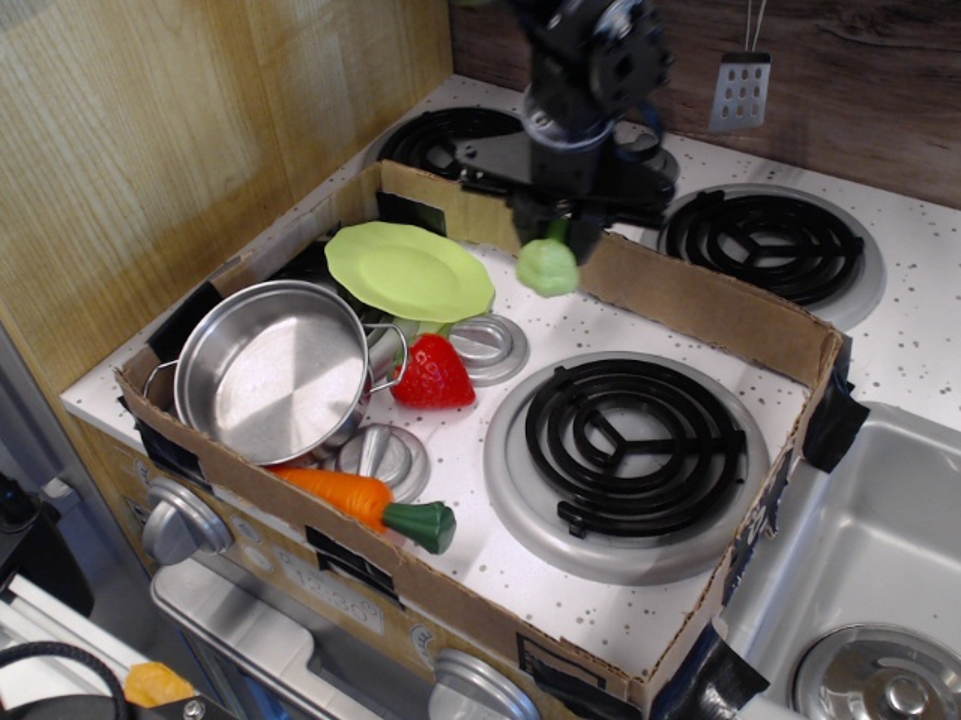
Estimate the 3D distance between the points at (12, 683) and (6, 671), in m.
0.005
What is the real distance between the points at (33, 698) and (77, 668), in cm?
1.3
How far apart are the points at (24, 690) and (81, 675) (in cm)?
1.6
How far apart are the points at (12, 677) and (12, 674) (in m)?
0.001
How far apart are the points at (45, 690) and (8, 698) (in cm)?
1.1
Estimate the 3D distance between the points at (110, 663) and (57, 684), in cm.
1.5
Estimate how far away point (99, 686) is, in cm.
26.1
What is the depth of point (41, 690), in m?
0.261
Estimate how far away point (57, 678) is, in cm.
26.3
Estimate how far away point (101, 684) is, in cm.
26.1
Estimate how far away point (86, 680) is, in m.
0.262
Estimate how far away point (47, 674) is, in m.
0.264
